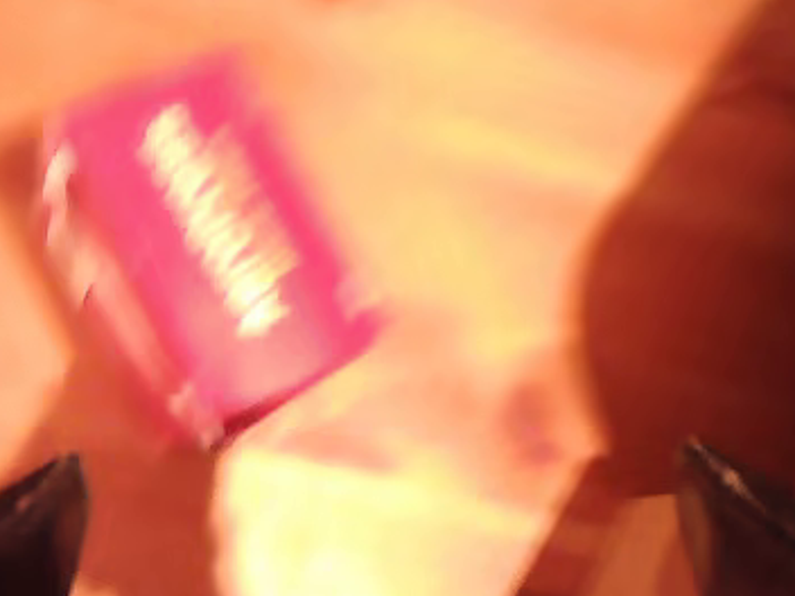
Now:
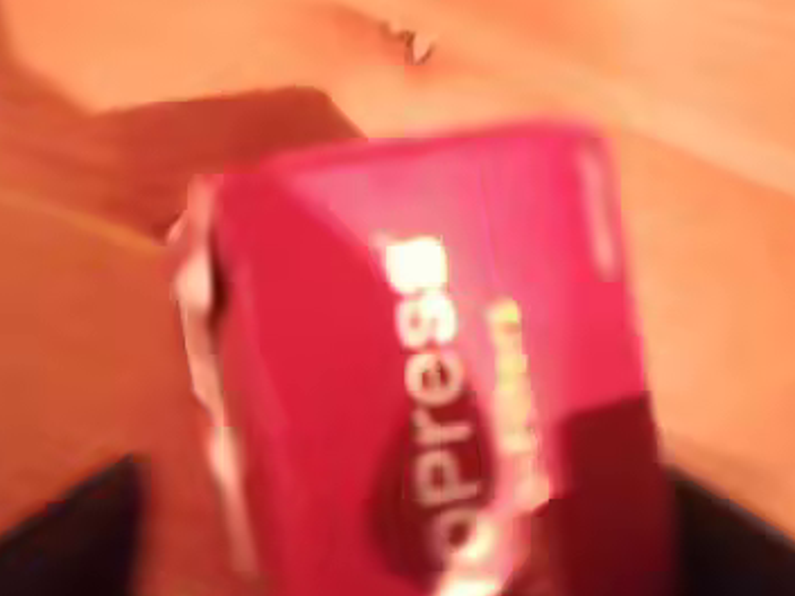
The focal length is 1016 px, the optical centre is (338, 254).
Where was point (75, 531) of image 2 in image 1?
on the gripper
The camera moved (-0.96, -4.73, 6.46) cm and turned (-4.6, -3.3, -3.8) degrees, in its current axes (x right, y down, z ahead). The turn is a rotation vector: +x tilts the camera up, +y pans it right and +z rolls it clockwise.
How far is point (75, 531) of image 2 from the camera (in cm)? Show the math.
In image 1: it moves with the camera, so can't triangulate
Depth: about 10.6 cm
